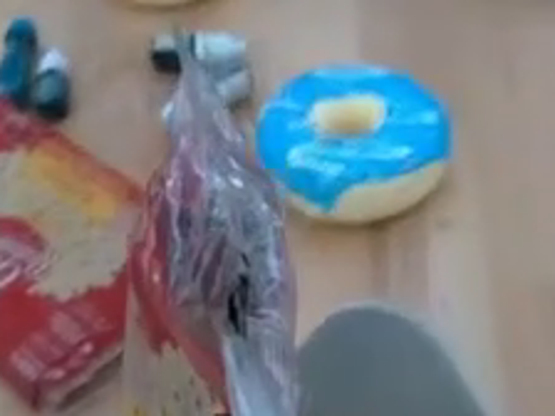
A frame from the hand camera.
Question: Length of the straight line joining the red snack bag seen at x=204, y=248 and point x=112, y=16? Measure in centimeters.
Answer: 39.9 centimeters.

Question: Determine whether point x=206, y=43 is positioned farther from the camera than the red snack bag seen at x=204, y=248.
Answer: Yes.

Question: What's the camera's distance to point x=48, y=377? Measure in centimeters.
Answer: 28.7 centimeters.

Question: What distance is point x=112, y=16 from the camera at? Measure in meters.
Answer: 0.480 meters.

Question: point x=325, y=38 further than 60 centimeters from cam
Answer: No.

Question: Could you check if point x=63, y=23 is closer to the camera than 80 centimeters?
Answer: Yes.

